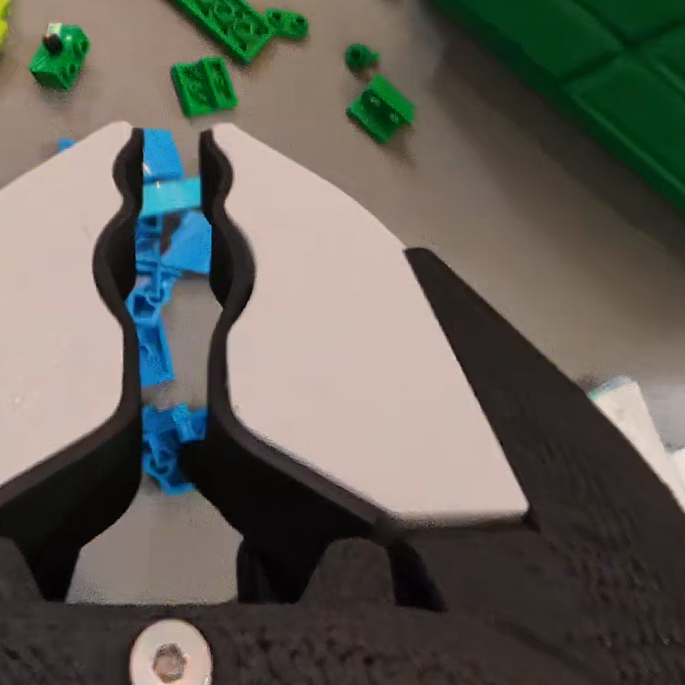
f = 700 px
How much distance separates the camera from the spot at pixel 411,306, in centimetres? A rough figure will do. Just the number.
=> 9
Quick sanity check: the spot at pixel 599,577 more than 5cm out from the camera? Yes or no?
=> yes
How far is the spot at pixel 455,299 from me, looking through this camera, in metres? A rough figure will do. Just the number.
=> 0.09
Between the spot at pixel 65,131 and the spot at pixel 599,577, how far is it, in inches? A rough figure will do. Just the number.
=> 6
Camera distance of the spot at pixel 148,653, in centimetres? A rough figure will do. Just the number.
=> 6
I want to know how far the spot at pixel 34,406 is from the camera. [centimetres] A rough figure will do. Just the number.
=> 7
